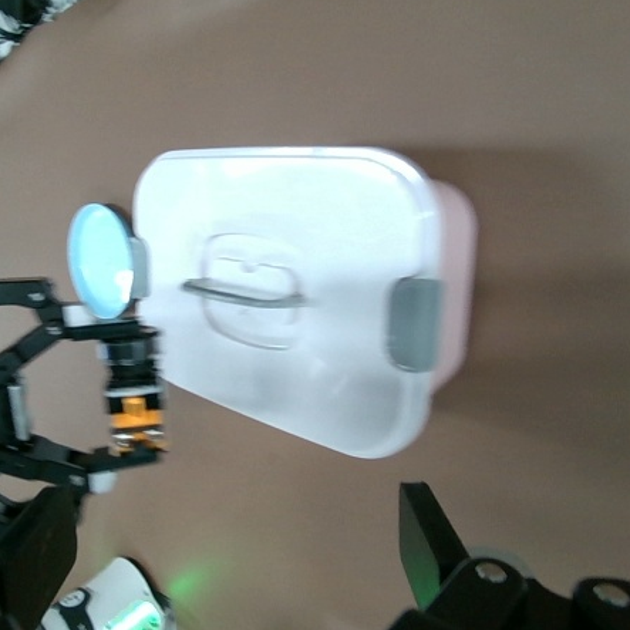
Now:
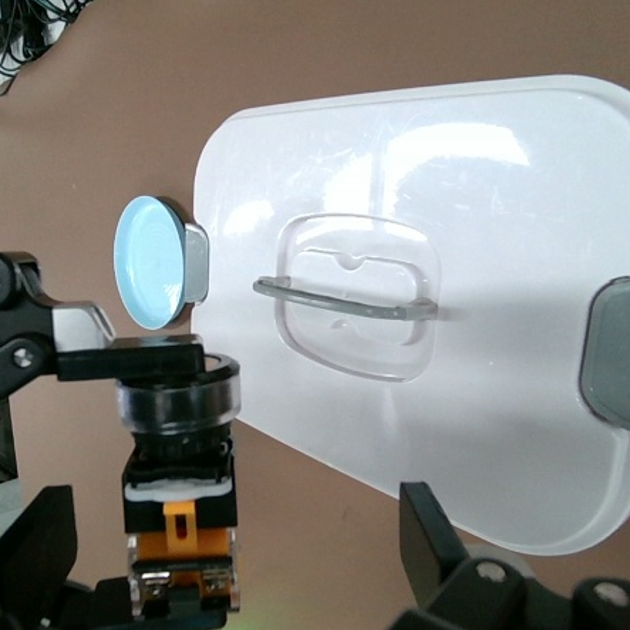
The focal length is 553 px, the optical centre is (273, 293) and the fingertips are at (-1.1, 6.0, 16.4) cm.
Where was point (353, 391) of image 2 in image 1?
[252, 358]
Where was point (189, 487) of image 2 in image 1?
[139, 389]
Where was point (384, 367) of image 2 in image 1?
[273, 340]
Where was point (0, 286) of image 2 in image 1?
[41, 297]
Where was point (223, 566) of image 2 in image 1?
[159, 430]
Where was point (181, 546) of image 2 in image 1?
[137, 420]
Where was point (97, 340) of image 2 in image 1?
[88, 321]
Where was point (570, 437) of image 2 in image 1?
[380, 380]
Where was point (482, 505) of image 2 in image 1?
[333, 428]
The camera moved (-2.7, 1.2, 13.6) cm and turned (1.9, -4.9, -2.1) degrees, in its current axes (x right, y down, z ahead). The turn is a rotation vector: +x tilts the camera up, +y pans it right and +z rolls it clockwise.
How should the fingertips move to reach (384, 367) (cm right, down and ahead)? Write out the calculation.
In image 1: (273, 340)
Lens distortion: small
With the camera's turn undone = (273, 340) rotated by (-1.9, 4.9, 2.1) degrees = (318, 360)
Shift in x = 318 - 384 = -66 px
Pixels from centre = 318 - 273 = 45 px
Depth = (focal length × move right - pixels from centre × move ahead) / shift = (553 × (-2.7) - 45 × 13.6) / (-66) = (-1493.1 - 612) / (-66) = -2105.1 / (-66) = 31.9 cm
Right of the camera = (x - centre x) × depth / focal length = (384 - 273) × 31.9 / 553 = 6.4 cm
Down from the camera = (y - centre y) × depth / focal length = (367 - 293) × 31.9 / 553 = 4.3 cm
Offset = (right, down, depth) - fingertips = (6.4, 4.3, 31.9) - (-1.1, 6.0, 16.4) = (7.5, -1.7, 15.5) cm
Would the fingertips close on that exact spot? no
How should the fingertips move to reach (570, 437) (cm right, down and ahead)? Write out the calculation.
In image 1: (380, 380)
Lens distortion: small
With the camera's turn undone = (380, 380) rotated by (-1.9, 4.9, 2.1) degrees = (427, 406)
Shift in x = 427 - 570 = -143 px
Pixels from centre = 427 - 273 = 154 px
Depth = (focal length × move right - pixels from centre × move ahead) / shift = (553 × (-2.7) - 154 × 13.6) / (-143) = (-1493.1 - 2094.4) / (-143) = -3587.5 / (-143) = 25.1 cm
Right of the camera ≈ 13.7 cm
Down from the camera ≈ 6.6 cm
Offset = (right, down, depth) - fingertips = (13.7, 6.6, 25.1) - (-1.1, 6.0, 16.4) = (14.8, 0.6, 8.7) cm
Would the fingertips close on that exact spot? no
